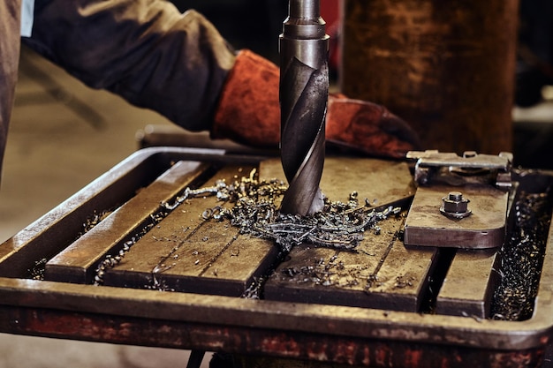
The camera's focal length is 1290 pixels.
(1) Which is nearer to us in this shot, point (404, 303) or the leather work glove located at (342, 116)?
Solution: point (404, 303)
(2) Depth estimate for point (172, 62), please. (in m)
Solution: 1.527
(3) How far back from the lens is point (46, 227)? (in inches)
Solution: 51.0
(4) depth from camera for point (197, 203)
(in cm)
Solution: 136.1
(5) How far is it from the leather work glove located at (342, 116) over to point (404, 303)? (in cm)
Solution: 44.9
